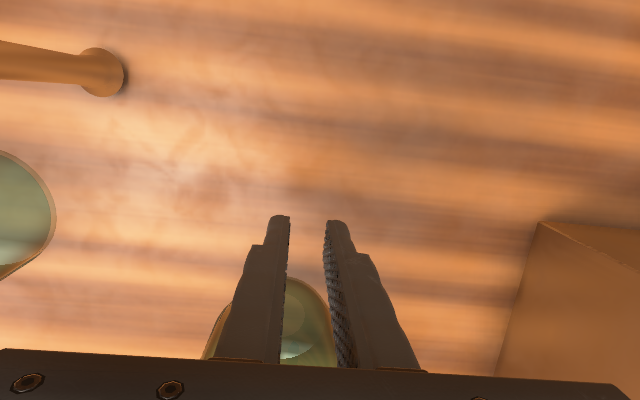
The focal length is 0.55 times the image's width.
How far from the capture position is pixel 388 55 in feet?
0.793

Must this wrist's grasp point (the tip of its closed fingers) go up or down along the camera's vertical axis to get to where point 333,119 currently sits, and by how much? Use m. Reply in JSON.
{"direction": "up", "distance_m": 0.077}

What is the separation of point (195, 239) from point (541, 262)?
0.260 m

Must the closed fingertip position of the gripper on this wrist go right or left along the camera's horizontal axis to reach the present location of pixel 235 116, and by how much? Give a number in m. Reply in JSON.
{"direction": "left", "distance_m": 0.050}

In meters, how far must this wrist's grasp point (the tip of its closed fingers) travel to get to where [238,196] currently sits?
0.079

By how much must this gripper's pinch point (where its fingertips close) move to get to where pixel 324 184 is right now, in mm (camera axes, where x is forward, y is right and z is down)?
(56, 11, -33)

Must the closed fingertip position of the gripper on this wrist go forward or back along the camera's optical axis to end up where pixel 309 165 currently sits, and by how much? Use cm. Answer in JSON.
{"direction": "forward", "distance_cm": 5.2}

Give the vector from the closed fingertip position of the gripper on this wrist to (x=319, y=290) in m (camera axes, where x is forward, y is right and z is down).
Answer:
(0.079, 0.007, 0.050)

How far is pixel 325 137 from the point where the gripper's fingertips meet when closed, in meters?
0.081

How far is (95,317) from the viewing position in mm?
281

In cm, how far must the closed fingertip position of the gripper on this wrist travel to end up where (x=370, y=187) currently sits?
8.0

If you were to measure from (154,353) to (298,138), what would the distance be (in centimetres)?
21.0

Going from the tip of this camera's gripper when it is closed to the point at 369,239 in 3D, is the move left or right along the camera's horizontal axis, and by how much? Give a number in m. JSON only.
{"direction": "right", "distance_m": 0.046}

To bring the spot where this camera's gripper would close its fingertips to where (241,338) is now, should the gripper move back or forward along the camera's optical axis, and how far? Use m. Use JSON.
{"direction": "back", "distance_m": 0.111}

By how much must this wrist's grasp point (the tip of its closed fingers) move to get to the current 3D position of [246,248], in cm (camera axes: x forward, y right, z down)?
(6.6, -4.8, 1.5)

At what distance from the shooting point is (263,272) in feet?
0.438

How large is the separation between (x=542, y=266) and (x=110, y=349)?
0.342 meters

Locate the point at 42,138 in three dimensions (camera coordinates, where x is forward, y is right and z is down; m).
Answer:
(0.243, -0.187, -0.041)

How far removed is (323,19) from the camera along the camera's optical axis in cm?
23.3

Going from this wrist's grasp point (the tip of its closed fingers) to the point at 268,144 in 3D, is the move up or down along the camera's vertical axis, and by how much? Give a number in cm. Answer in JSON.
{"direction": "up", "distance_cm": 6.0}
